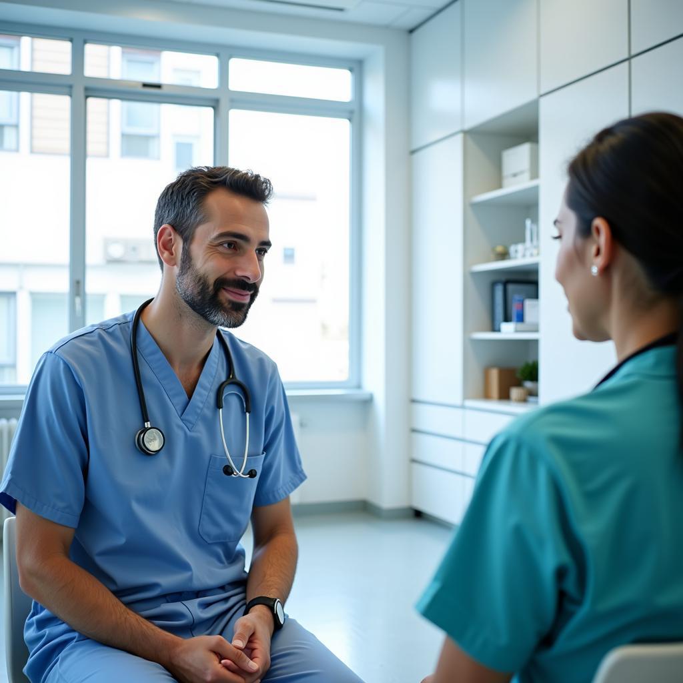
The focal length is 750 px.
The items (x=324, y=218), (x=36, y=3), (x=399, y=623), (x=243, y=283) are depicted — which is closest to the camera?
(x=243, y=283)

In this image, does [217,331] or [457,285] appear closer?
[217,331]

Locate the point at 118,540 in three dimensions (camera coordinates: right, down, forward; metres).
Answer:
(-0.40, 0.36, 1.35)

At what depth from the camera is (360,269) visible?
498cm

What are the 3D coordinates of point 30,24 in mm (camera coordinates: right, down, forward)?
(-1777, -1811, 4266)

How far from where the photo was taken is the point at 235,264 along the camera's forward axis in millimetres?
1573

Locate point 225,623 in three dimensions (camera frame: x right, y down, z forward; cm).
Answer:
(-22, 53, 140)

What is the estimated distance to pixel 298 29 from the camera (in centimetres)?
445

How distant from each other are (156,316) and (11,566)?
1.77ft

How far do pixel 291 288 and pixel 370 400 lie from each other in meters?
0.90

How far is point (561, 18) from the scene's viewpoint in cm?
329

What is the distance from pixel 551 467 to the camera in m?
0.69

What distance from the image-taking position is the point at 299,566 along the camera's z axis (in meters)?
3.57

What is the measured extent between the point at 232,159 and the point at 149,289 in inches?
38.7

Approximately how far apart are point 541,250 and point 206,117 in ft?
7.71

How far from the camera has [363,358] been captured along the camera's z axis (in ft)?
16.1

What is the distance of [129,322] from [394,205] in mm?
3284

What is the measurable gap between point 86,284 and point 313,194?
5.10ft

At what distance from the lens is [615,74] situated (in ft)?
9.77

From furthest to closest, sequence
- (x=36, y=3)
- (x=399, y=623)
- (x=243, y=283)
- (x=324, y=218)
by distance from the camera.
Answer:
1. (x=324, y=218)
2. (x=36, y=3)
3. (x=399, y=623)
4. (x=243, y=283)

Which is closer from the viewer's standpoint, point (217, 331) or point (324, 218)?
point (217, 331)

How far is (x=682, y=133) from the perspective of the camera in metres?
0.75

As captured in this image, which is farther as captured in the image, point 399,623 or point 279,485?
point 399,623
